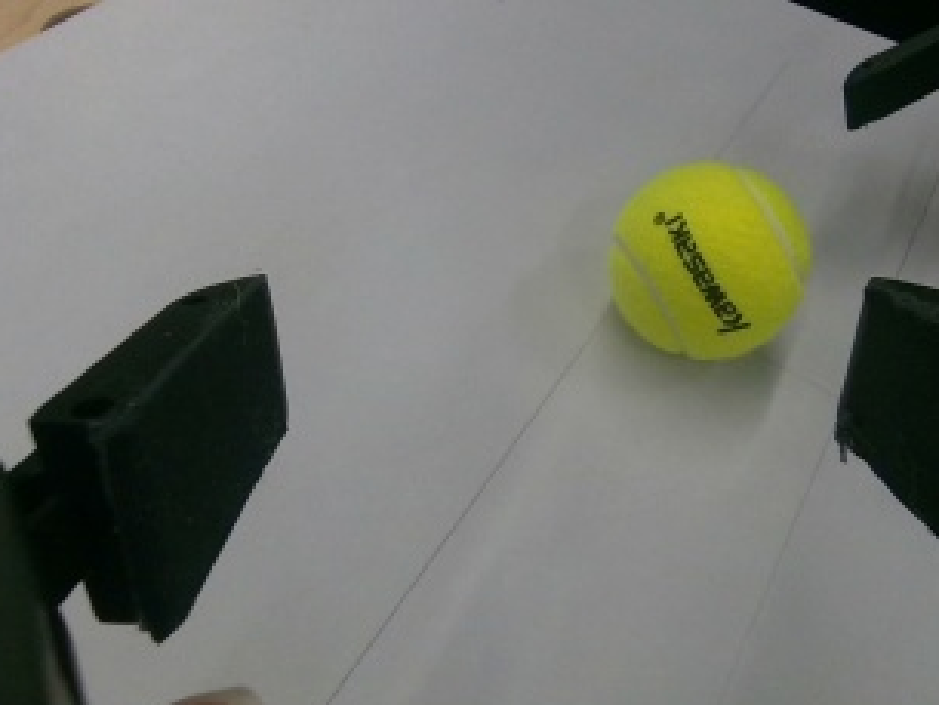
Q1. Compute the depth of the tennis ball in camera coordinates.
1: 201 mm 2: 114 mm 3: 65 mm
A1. 1

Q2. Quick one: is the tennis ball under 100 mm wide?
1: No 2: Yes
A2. 2

